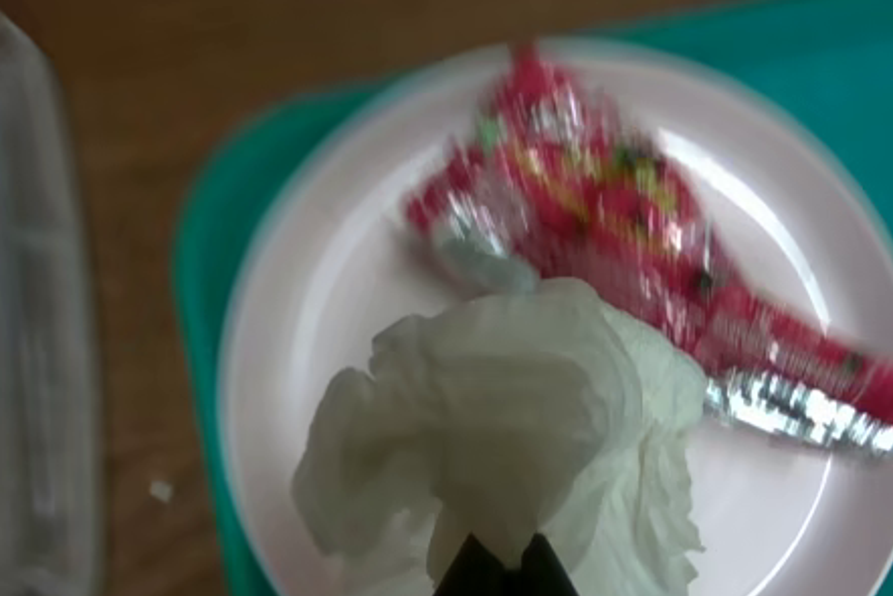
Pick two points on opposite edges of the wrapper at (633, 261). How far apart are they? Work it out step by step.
Real size ≈ 13.0 cm
Opposite edges: (469, 139), (889, 452)
Apparent size = √((889 − 469)² + (452 − 139)²) = 524 px
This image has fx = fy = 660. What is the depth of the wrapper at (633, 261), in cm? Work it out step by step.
Depth = focal length × real size ÷ apparent size = 660 × 13.0 ÷ 524 = 16.4 cm
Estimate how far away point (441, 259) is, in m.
0.185
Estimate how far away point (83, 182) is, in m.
0.206
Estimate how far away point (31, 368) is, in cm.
19.6
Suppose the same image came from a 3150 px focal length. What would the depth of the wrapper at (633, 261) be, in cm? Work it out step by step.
Depth = focal length × real size ÷ apparent size = 3150 × 13.0 ÷ 524 = 78.1 cm
